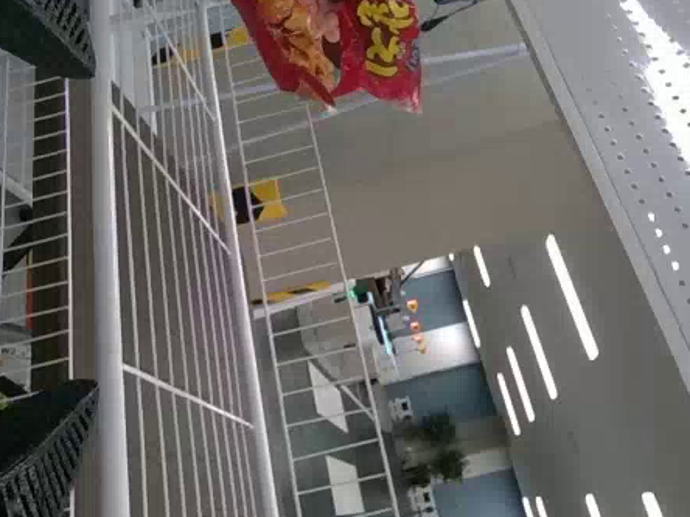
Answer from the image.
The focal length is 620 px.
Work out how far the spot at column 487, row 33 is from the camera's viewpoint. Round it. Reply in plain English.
That's 188 cm.
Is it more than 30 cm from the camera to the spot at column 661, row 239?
yes
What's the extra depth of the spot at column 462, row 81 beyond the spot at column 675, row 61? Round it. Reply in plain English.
123 cm behind.
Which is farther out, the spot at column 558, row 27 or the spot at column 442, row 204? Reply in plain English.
I'd go with the spot at column 442, row 204.
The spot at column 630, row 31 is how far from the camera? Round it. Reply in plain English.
The spot at column 630, row 31 sits about 62 cm away.
